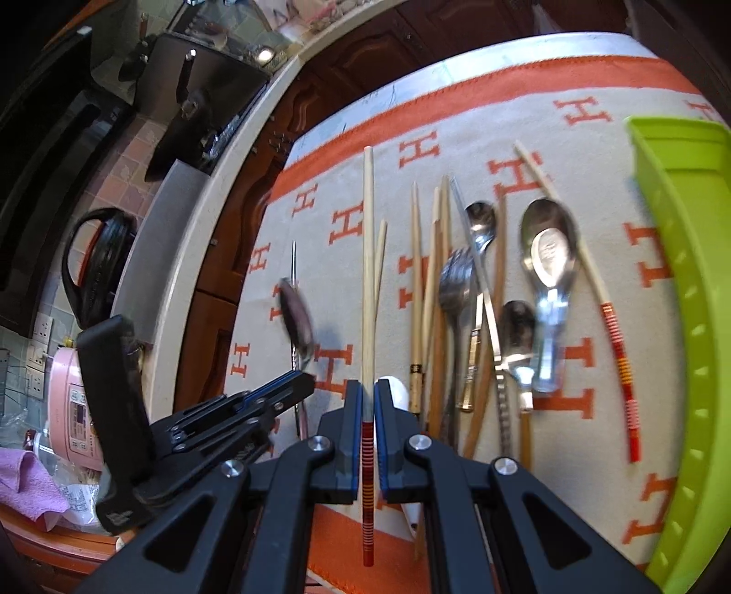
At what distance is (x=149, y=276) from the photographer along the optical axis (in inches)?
14.51

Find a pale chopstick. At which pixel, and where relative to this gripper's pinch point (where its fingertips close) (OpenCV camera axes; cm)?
[368,274], offset (0.0, -5.6, 0.7)

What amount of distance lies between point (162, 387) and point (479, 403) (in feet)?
1.382

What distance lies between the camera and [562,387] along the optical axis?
0.123 metres

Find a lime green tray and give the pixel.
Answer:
(685,274)

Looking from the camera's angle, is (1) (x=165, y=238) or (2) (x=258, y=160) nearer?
(1) (x=165, y=238)

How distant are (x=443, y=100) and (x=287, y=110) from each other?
53.2 cm

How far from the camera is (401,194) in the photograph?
0.795ft

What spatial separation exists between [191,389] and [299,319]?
323 mm

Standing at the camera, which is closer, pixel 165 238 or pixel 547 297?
pixel 547 297

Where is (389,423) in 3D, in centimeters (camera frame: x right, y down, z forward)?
(0.8, 3.7, 9.0)

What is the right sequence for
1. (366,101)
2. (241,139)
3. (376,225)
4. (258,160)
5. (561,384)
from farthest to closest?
(258,160)
(241,139)
(366,101)
(376,225)
(561,384)

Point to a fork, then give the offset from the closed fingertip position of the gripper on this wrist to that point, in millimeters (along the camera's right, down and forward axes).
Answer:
(455, 283), offset (55, -56, 40)

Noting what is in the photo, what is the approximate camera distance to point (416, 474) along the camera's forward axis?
0.070m

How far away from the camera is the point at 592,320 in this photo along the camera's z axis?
121 mm

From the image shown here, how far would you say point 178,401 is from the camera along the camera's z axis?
1.180ft

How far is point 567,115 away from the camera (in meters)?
0.149

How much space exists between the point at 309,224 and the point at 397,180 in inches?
4.92

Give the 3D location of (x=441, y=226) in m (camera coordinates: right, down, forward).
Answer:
(0.057, -0.068, 0.203)

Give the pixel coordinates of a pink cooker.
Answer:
[73, 407]

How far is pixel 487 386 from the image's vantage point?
5.84 inches
